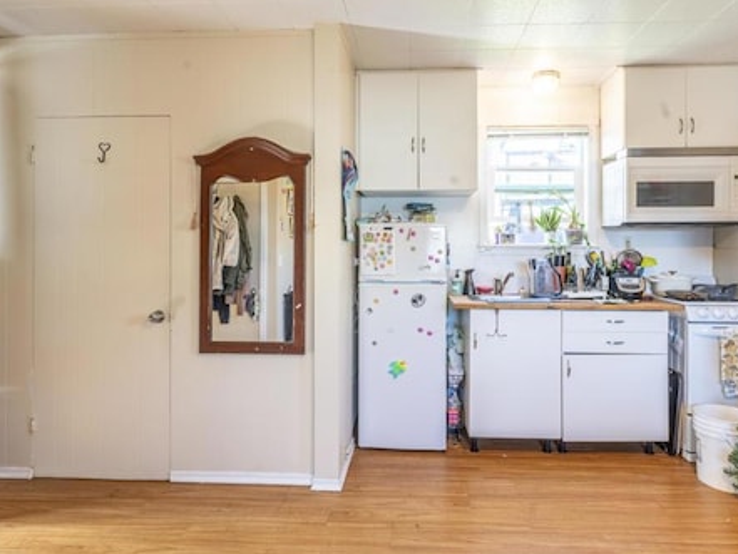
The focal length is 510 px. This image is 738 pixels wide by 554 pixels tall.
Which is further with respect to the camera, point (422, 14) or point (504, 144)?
point (504, 144)

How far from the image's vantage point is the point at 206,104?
271 cm

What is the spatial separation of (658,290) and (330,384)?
237 centimetres

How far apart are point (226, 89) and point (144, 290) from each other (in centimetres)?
118

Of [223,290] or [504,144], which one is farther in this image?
[504,144]

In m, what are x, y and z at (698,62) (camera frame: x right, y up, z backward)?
(2.11, 1.37, -3.14)

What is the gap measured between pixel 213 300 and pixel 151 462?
3.16 ft

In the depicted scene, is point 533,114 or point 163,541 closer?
point 163,541

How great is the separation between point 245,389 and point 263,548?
810 millimetres

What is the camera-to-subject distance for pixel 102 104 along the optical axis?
273 cm

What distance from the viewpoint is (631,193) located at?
3.28m

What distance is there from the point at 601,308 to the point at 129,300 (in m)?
2.75

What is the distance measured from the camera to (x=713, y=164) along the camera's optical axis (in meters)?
3.19

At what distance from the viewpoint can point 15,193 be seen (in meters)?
2.80

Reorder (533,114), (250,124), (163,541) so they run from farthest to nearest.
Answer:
(533,114)
(250,124)
(163,541)

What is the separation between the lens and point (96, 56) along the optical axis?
2.72m

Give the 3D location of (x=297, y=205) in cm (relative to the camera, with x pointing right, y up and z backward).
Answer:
(-38, 39, -269)

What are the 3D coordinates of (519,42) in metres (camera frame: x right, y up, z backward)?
(0.87, 1.35, -2.83)

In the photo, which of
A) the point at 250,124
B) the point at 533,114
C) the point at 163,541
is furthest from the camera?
the point at 533,114

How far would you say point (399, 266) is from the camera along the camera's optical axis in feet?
10.4

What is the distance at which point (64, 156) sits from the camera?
2.77 metres

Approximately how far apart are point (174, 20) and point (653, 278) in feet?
11.2

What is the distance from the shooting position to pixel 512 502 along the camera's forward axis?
2.60 m
